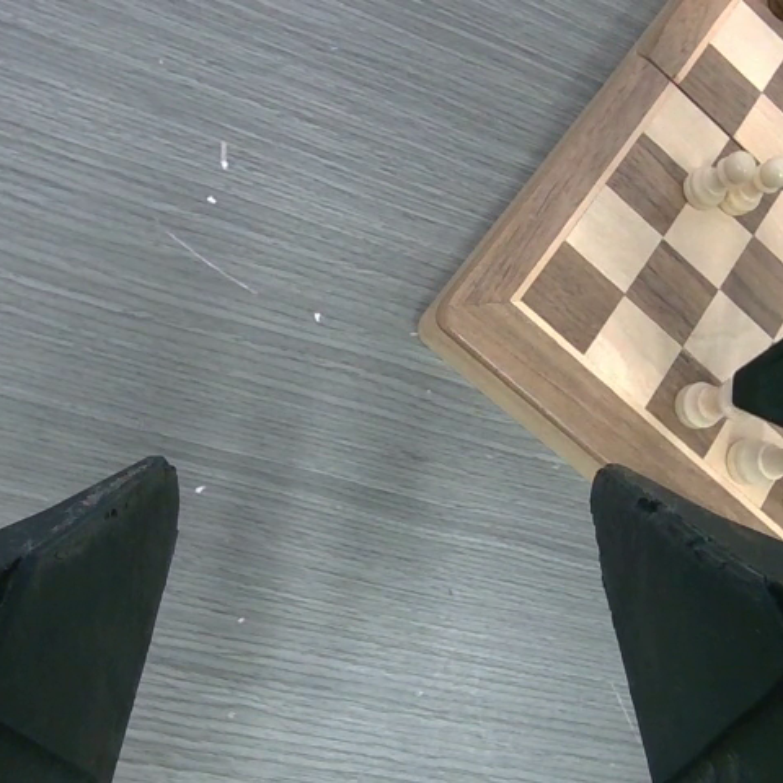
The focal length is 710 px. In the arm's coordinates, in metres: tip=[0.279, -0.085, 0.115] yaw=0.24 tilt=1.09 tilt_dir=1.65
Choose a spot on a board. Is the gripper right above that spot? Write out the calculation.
Board: at (622, 292)
Going straight down, the gripper lands at: (302, 501)
Gap right in the picture ≈ 0.113 m
Gap up in the picture ≈ 0.077 m
Picture right, in the arm's axes = (cos(yaw), sin(yaw)) = (cos(0.24), sin(0.24)) = (0.971, 0.238)
Picture up, in the arm's axes = (-sin(yaw), cos(yaw)) = (-0.238, 0.971)
Move = gap right × picture right + gap up × picture up = 0.113 × (0.971, 0.238) + 0.077 × (-0.238, 0.971) = (0.091, 0.102) m
New position = tip + move = (0.279, -0.085) + (0.091, 0.102) = (0.370, 0.017) m
Distance to move = √(0.091² + 0.102²) = 0.137 m
Lined up (within 0.02 m)? 0.137 ≥ 0.02, so no
